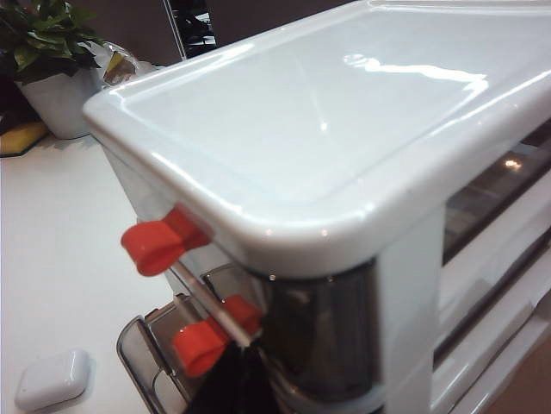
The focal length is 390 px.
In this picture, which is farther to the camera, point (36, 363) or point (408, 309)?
point (36, 363)

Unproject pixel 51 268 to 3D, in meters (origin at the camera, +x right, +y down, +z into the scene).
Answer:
(-0.282, 0.077, 0.485)

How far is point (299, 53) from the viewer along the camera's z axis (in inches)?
5.91

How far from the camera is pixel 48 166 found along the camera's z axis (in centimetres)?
74.5

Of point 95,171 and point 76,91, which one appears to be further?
point 76,91

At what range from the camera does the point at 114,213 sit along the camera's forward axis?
1.858ft

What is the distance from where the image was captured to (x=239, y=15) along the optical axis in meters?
0.766

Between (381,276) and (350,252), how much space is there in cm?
1.5

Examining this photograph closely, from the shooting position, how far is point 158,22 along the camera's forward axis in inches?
41.75

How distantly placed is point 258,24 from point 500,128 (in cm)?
72.6

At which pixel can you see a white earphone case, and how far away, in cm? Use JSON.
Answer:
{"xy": [52, 379], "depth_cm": 32.4}

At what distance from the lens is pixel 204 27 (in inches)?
53.63

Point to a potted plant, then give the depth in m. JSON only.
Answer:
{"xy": [52, 52], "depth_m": 0.688}

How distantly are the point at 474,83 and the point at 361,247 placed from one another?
0.212 feet

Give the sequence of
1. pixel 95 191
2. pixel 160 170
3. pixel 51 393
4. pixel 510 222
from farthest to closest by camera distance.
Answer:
1. pixel 95 191
2. pixel 51 393
3. pixel 510 222
4. pixel 160 170

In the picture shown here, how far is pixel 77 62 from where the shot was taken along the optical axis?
0.742 metres

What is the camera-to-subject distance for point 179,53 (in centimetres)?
107.5

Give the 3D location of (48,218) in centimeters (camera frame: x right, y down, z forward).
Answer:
(-34.6, 1.9, 58.7)

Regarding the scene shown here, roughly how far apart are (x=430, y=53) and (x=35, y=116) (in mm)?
1013
